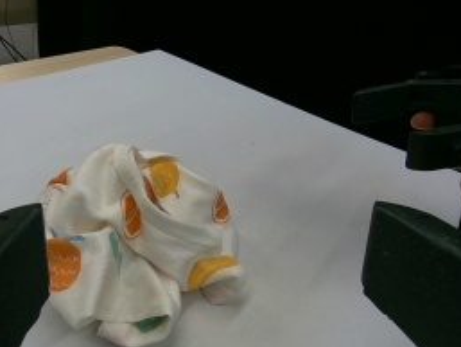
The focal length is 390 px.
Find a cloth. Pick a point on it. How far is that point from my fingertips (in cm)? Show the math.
Where the fingertips would meet: at (211, 216), depth ≈ 11.2 cm
Cloth: at (142, 247), depth ≈ 24.3 cm
Ahead = object depth - fingertip depth = 24.3 - 11.2 = 13.1 cm
Right of the fingertips ≈ -3.0 cm
Down from the fingertips ≈ 2.7 cm
Total distance = √(ahead² + right² + down²) = √(13.1² + (-3.0)² + 2.7²) = 13.7 cm
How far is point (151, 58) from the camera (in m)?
0.655
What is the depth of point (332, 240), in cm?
33.9
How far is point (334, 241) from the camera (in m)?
0.336
